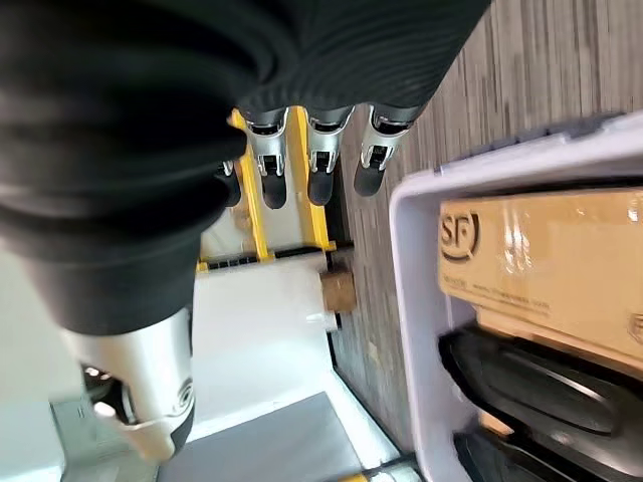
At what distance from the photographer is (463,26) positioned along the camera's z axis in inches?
2.68

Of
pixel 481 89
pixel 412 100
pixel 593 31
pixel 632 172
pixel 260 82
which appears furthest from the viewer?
pixel 481 89

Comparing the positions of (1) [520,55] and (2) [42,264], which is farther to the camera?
(1) [520,55]

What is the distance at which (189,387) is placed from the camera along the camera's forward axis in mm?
87

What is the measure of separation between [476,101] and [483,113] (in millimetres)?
38

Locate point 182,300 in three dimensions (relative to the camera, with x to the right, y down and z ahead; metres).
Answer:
(-0.027, 0.010, 0.070)

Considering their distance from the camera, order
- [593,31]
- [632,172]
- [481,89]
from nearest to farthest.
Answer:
[632,172], [593,31], [481,89]

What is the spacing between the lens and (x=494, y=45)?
2.370ft

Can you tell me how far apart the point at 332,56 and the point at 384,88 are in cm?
2.2

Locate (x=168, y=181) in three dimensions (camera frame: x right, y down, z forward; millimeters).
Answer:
(-23, -13, 53)

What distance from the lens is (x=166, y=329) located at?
7.0cm

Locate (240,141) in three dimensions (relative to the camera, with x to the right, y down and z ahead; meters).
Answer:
(-0.013, -0.023, 0.063)

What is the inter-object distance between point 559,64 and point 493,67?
148mm

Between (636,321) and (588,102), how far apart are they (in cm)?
57.3

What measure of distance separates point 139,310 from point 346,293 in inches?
58.45

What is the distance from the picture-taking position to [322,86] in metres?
0.075

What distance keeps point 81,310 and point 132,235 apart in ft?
0.063

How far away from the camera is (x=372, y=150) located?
149mm

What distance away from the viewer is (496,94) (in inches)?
29.24

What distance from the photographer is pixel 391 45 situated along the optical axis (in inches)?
2.63

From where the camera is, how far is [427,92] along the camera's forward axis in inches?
3.57

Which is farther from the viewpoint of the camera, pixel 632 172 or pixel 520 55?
pixel 520 55

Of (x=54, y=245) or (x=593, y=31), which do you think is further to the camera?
(x=593, y=31)
